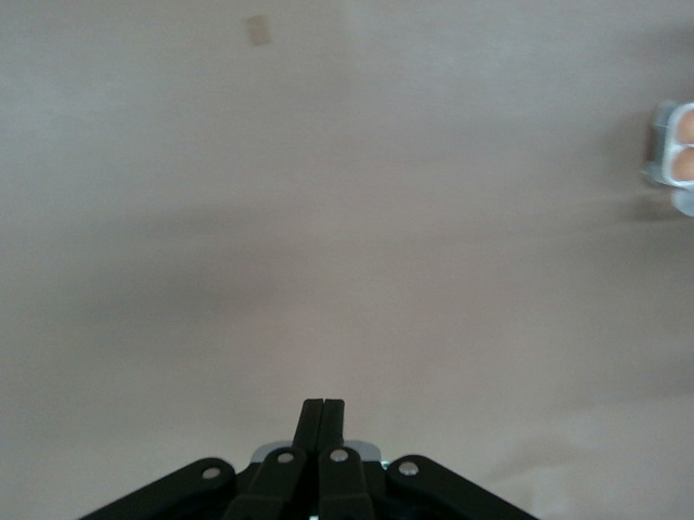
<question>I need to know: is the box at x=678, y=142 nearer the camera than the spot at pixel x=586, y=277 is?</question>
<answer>yes</answer>
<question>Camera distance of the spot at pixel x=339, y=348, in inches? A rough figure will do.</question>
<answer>24</answer>
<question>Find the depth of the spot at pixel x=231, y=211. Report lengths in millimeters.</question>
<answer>542</answer>
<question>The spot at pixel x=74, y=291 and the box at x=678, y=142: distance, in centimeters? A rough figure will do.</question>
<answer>80</answer>
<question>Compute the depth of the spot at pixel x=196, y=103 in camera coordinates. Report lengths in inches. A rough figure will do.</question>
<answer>20</answer>
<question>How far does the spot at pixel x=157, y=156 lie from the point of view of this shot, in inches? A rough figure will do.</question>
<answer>20</answer>
